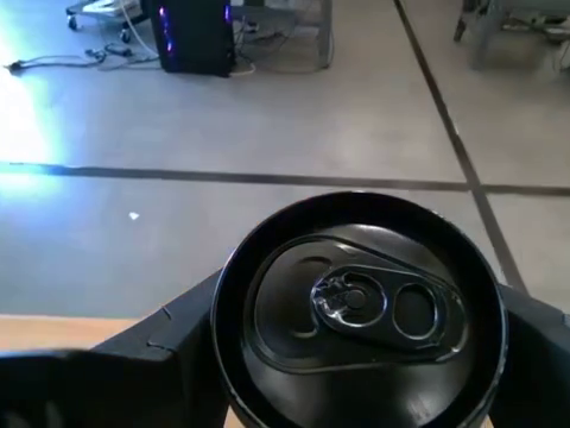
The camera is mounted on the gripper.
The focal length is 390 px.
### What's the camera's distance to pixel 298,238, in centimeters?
9 centimetres

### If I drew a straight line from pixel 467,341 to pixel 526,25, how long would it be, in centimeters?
394 centimetres

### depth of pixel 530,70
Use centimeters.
290 centimetres

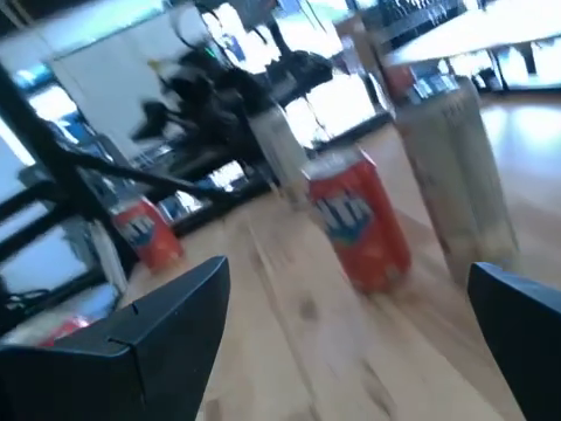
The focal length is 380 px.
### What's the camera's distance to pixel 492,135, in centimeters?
52 centimetres

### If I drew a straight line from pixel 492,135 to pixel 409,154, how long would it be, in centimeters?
35 centimetres

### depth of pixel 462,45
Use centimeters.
40 centimetres

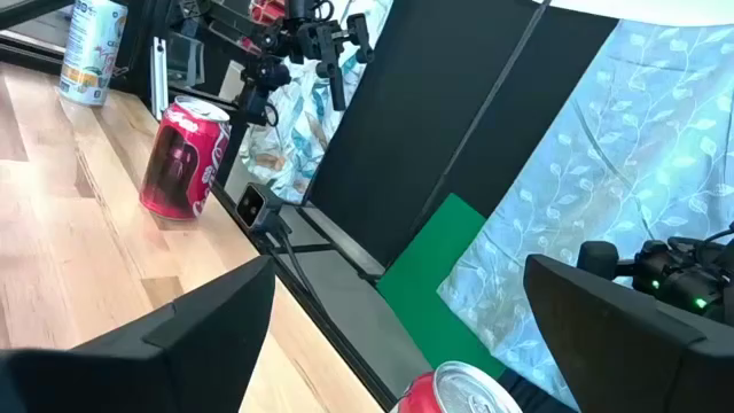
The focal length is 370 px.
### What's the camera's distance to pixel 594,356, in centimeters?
8 centimetres

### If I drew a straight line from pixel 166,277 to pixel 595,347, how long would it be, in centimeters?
34 centimetres

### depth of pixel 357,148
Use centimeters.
232 centimetres

